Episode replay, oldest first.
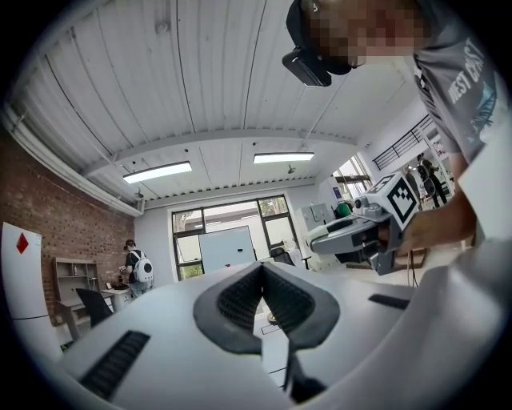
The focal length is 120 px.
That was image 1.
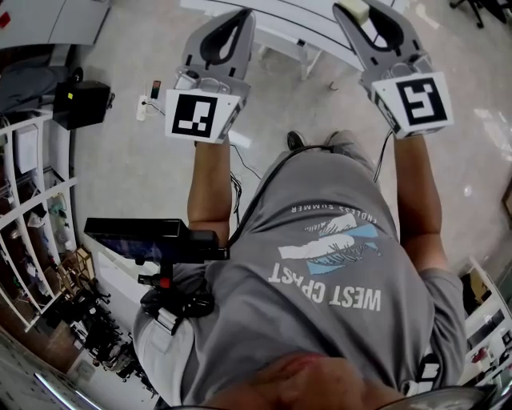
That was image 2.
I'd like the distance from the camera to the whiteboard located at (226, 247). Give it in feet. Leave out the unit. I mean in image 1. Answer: 8.6
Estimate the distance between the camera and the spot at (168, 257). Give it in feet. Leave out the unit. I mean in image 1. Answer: 8.4
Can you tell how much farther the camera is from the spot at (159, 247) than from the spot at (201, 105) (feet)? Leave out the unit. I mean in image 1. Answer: 4.7
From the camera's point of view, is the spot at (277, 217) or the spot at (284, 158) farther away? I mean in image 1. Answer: spot at (277, 217)
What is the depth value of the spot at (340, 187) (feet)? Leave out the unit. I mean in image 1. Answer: 15.9
